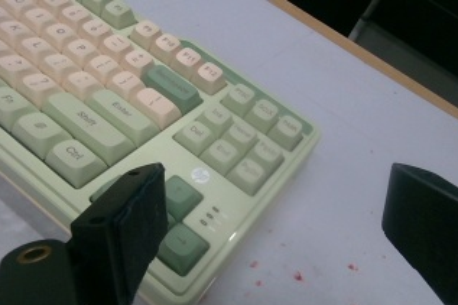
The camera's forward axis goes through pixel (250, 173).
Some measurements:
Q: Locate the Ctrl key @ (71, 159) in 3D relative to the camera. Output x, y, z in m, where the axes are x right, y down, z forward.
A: (-0.084, -0.006, 0.147)
